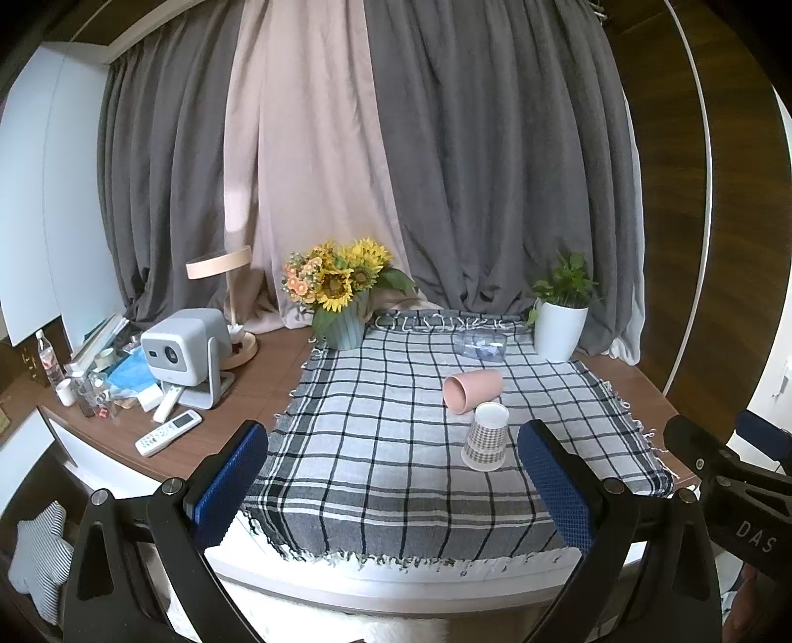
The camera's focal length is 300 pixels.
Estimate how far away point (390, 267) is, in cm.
80.7
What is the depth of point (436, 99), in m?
0.580
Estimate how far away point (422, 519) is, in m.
0.347
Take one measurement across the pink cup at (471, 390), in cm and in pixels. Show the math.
True size ≈ 11.9 cm
Edges: (443, 398), (503, 382)
Size in pixels = √((503 − 443)² + (398 − 382)²) = 62 px
